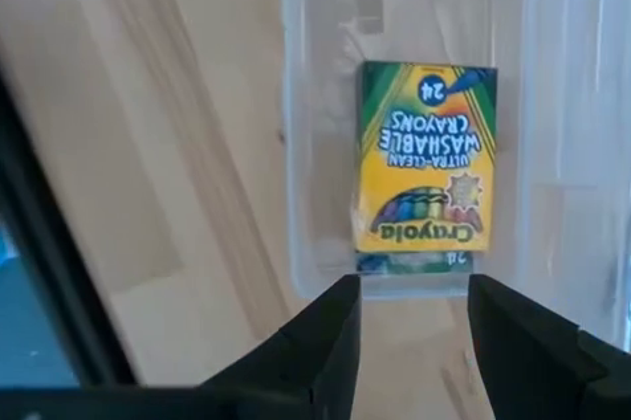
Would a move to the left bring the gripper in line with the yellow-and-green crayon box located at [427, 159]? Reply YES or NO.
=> NO
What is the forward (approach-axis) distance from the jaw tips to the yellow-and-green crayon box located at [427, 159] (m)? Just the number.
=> 0.127
